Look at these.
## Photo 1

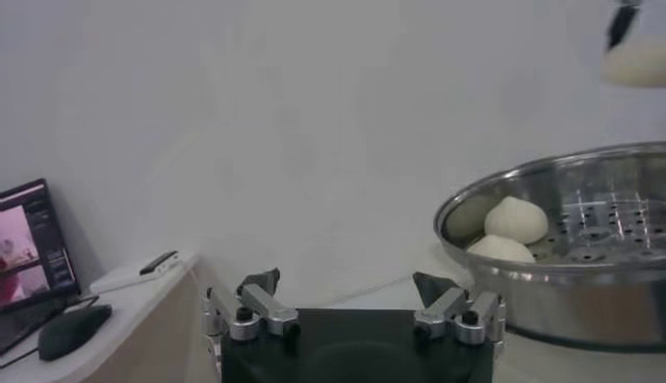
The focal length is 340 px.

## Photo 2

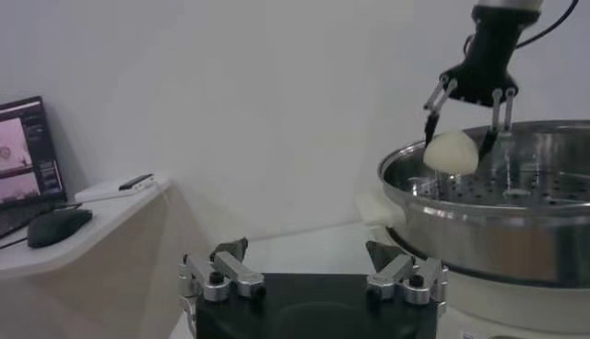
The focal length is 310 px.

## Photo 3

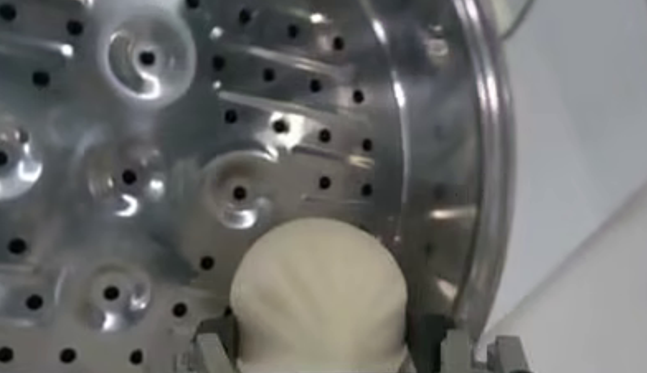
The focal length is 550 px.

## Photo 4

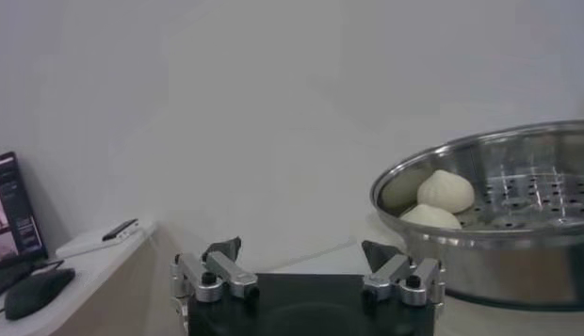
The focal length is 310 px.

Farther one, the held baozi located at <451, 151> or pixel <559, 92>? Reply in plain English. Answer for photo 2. pixel <559, 92>
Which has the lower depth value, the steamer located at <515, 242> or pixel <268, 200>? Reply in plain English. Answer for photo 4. It looks like the steamer located at <515, 242> is nearer.
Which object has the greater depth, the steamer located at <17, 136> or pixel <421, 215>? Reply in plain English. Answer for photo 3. Pixel <421, 215> sits farther back.
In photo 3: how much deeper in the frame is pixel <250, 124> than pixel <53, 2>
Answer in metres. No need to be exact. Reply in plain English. Roughly 0.04 m farther from the camera.
